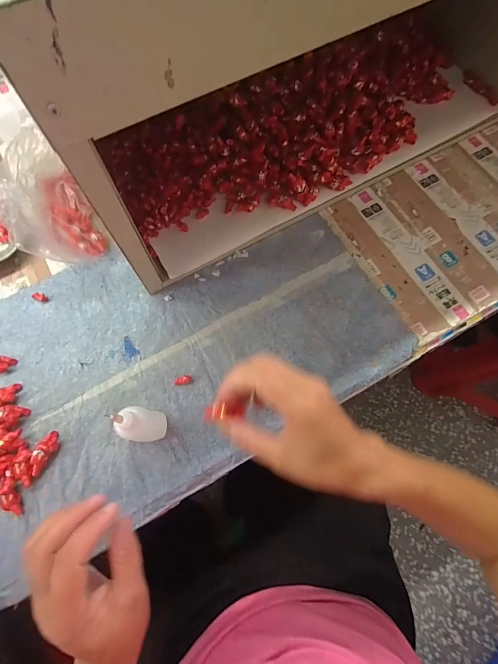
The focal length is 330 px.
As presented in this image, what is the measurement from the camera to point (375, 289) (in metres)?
0.41

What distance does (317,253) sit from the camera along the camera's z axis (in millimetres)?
423

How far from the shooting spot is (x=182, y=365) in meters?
0.38

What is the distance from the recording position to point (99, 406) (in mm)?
361

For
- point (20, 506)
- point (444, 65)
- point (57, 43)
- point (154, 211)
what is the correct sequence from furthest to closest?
1. point (444, 65)
2. point (154, 211)
3. point (20, 506)
4. point (57, 43)

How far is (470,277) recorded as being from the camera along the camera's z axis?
416 millimetres

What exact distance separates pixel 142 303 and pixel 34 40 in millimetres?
267

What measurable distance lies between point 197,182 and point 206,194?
0.02 m

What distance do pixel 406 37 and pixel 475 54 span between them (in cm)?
10.2

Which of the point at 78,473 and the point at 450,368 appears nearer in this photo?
the point at 78,473

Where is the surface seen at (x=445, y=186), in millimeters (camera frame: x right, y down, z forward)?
(263, -196, 454)

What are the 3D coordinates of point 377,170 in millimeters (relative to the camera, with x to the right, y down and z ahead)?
(169, -214, 444)

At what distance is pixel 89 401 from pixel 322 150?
410 millimetres

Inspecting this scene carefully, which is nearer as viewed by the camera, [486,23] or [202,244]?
[202,244]

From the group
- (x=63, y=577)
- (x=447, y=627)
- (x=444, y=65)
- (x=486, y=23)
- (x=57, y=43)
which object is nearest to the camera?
(x=57, y=43)

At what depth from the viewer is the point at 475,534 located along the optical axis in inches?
11.96

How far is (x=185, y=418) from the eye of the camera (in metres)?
0.36

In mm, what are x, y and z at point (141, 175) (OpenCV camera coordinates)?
(-137, -199, 417)

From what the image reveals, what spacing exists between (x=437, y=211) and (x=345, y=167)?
0.13 metres

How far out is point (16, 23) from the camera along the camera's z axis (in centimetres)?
14.3

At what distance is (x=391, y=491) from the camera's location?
0.26 metres

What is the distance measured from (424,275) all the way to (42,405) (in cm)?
47.1

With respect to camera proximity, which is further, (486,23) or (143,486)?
(486,23)
